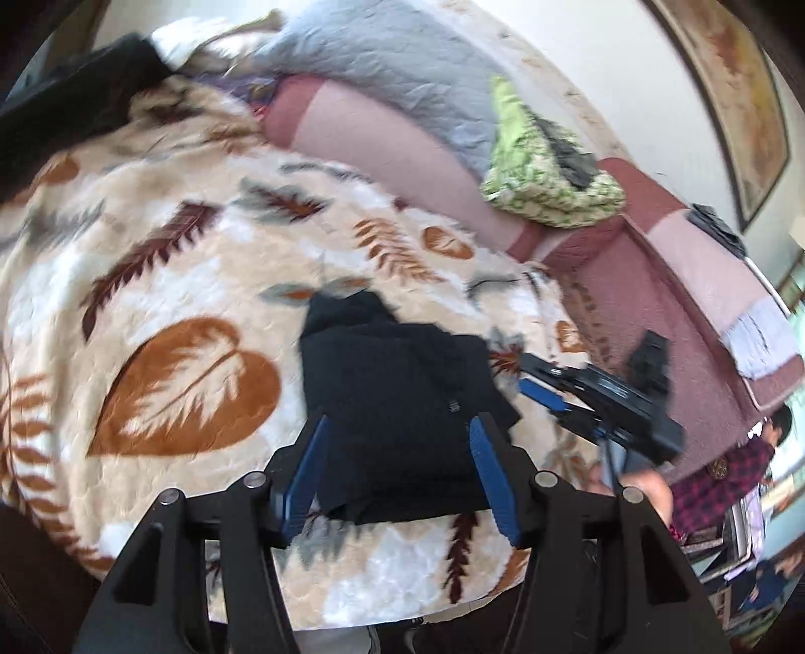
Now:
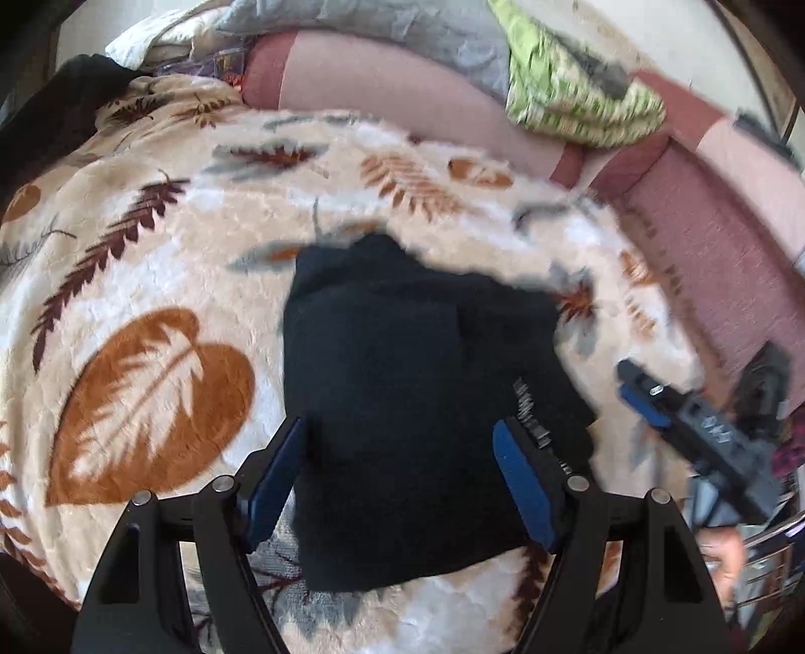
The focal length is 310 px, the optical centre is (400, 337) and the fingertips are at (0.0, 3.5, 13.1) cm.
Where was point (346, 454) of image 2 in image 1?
[350, 445]
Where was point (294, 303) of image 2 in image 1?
[309, 333]
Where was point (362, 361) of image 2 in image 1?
[363, 377]
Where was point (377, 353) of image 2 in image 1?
[374, 375]
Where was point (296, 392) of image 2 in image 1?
[314, 395]
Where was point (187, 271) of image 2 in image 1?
[226, 290]
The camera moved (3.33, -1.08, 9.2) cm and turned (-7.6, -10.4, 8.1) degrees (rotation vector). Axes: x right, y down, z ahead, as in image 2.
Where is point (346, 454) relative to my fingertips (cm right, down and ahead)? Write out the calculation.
Same point in image 1: (350, 445)
Lens distortion: small
Corrected for the turn = (350, 445) rotated by (7.6, 10.4, -8.1) degrees = (420, 402)
Parallax in x = 420 - 346 = 74 px
Pixels from centre = 420 - 400 = 20 px
Depth = (focal length × move right - pixels from centre × move ahead) / parallax = (310 × 3.33 - 20 × 9.2) / 74 = (1032.3 - 184) / 74 = 848.3 / 74 = 11.5 cm
Right of the camera ≈ -2.1 cm
Down from the camera ≈ 4.6 cm
Offset = (right, down, depth) - fingertips = (-2.1, 4.6, 11.5) - (0.0, 3.5, 13.1) = (-2.1, 1.1, -1.6) cm
Between the fingers? maybe
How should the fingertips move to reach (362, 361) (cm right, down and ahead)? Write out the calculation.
Same point in image 1: (363, 377)
Lens distortion: small
Corrected for the turn = (363, 377) rotated by (7.6, 10.4, -8.1) degrees = (422, 336)
Parallax in x = 422 - 362 = 60 px
Pixels from centre = 422 - 400 = 22 px
Depth = (focal length × move right - pixels from centre × move ahead) / parallax = (310 × 3.33 - 22 × 9.2) / 60 = (1032.3 - 202.4) / 60 = 829.9 / 60 = 13.8 cm
Right of the camera = (x - centre x) × depth / focal length = (362 - 400) × 13.8 / 310 = -1.7 cm
Down from the camera = (y - centre y) × depth / focal length = (361 - 337) × 13.8 / 310 = 1.1 cm
Offset = (right, down, depth) - fingertips = (-1.7, 1.1, 13.8) - (0.0, 3.5, 13.1) = (-1.7, -2.4, 0.7) cm
Between the fingers? no
